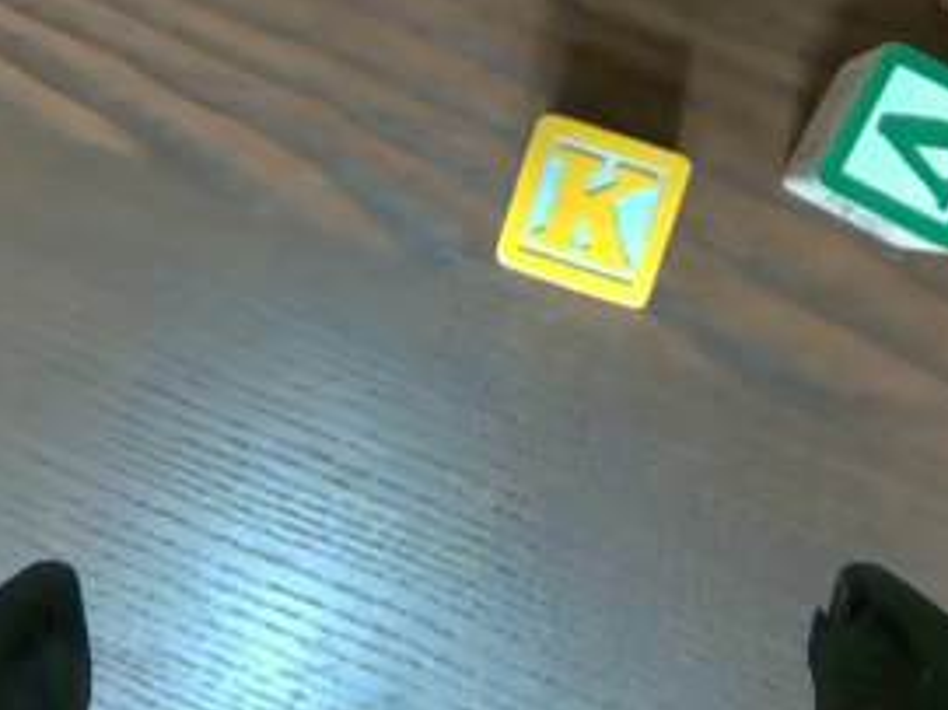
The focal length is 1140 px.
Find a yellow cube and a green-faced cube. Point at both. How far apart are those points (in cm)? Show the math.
Yellow cube: at (599, 180), depth ~ 21.4 cm
Green-faced cube: at (911, 141), depth ~ 21.0 cm
Offset across the image ~ 5.8 cm
Depth offset = 21.4 - 21.0 = 0.4 cm
Distance = sqrt(offset across the image**2 + depth offset**2) = sqrt(5.8**2 + 0.4**2) = 5.8 cm
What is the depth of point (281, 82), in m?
0.25
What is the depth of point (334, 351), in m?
0.25
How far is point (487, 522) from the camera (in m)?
0.25
